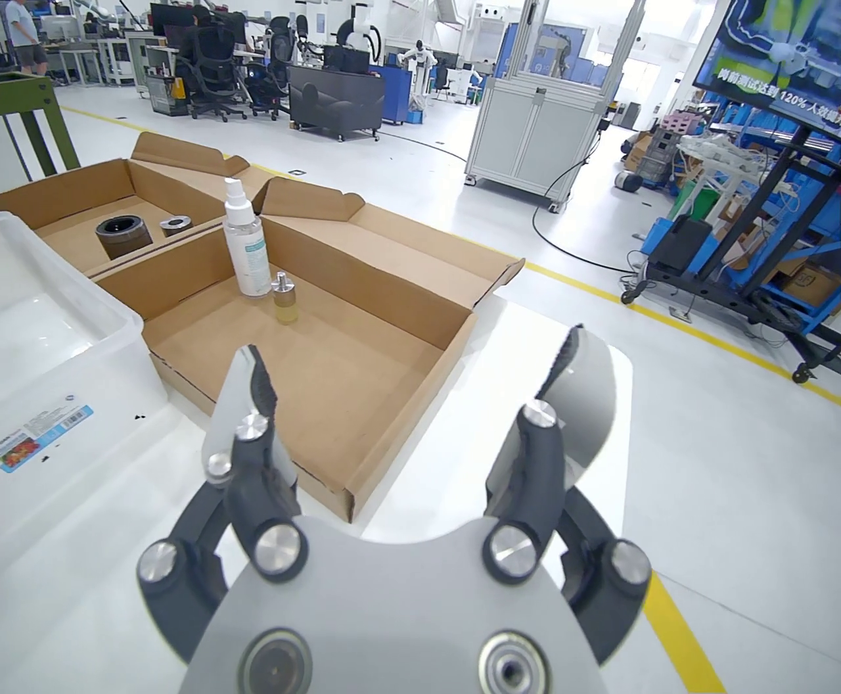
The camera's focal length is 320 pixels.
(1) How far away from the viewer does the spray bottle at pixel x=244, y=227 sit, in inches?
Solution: 13.0 in
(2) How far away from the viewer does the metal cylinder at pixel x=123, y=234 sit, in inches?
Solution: 13.5 in
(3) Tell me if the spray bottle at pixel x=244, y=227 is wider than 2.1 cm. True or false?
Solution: true
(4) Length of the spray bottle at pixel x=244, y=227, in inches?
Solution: 5.3 in
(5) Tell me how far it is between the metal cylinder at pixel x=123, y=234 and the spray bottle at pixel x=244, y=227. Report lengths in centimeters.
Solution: 14.9 cm
